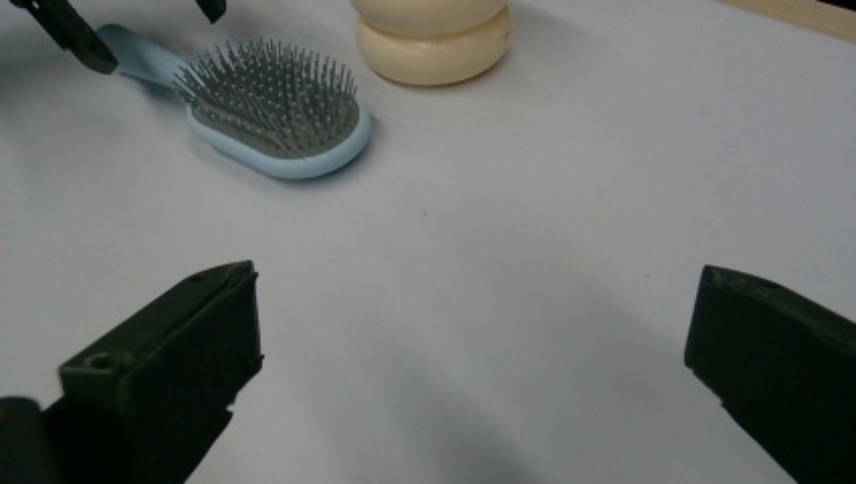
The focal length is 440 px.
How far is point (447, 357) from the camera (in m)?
0.171
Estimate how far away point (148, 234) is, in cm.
22.3
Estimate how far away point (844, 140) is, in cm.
22.6
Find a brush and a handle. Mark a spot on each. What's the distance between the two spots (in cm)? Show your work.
Brush: pixel (277, 111), depth: about 22.7 cm
Handle: pixel (150, 63), depth: about 28.6 cm
Difference across the image: about 11.6 cm
Depth difference = 28.6 - 22.7 = 5.9 cm
Straight-line distance = sqrt(difference across the image^2 + depth difference^2) = sqrt(11.6^2 + 5.9^2) = 13.0 cm
